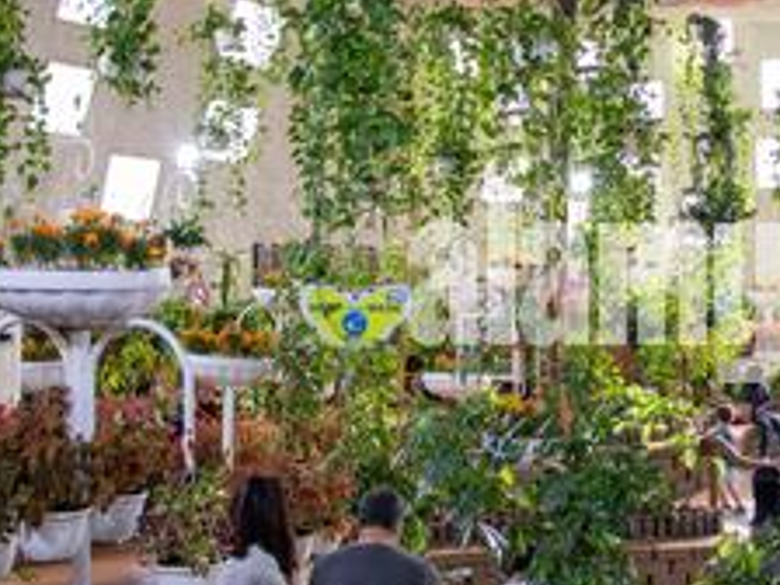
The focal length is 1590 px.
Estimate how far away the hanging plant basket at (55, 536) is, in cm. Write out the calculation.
Edges: (21, 534), (89, 533)
Real span: about 19.5 cm
Span in the image = sqrt((89 - 21)^2 + (534 - 533)^2) = 68 px
Distance from the camera = focal length * real span / span in the image = 1590 * 19.5 / 68 = 456.0 cm
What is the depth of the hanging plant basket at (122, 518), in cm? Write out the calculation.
Edges: (92, 516), (142, 516)
Real span: about 16.4 cm
Span in the image = 142 - 92 = 50 px
Distance from the camera = focal length * real span / span in the image = 1590 * 16.4 / 50 = 521.5 cm
